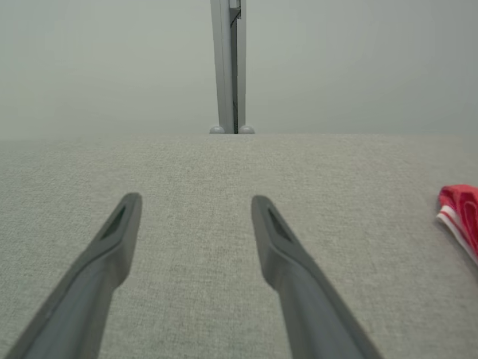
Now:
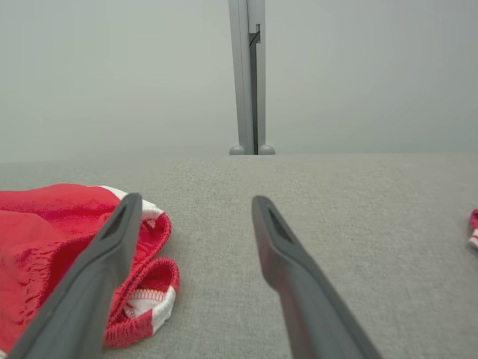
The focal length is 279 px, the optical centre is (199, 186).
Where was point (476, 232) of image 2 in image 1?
[444, 208]
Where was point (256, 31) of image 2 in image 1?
[237, 6]
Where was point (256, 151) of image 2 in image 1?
[236, 131]
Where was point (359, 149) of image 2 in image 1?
[337, 131]
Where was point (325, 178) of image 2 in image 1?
[300, 156]
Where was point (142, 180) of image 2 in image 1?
[114, 157]
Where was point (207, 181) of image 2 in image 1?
[181, 158]
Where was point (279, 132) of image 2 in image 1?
[259, 113]
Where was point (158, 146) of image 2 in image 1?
[136, 125]
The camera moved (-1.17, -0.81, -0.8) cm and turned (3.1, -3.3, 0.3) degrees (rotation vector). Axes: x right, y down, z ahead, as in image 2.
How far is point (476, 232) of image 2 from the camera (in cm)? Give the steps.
Same point in image 1: (444, 208)
Lens distortion: too large to triangulate
Depth by eye ~ 20.0 cm
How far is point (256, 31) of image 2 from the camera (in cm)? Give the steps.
Same point in image 1: (237, 6)
Lens distortion: small
With the camera's turn undone = (237, 6) rotated by (-3.1, 3.3, -0.3) degrees = (251, 25)
Parallax in y = 25 - 31 = -6 px, too small to triangulate
Depth by eye ~ 54.8 cm
